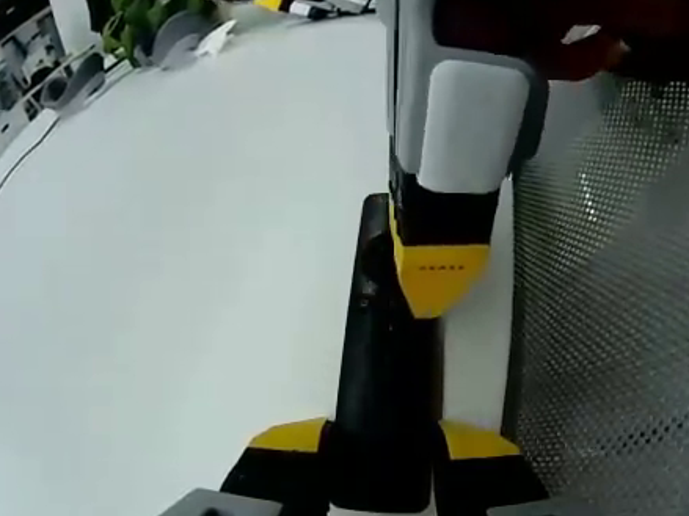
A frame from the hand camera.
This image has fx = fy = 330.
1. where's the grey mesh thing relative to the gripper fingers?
to the right of them
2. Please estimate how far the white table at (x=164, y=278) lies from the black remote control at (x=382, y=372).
14 cm or so.
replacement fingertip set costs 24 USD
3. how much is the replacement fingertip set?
The replacement fingertip set costs 24 USD.
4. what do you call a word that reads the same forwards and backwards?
a palindrome
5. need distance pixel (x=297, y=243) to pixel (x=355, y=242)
Approximately 3 cm.
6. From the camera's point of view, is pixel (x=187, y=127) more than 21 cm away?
Yes.
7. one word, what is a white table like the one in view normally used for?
working
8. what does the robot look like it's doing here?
grasping a long black object
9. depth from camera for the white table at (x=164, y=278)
Roughly 18 cm from the viewpoint.
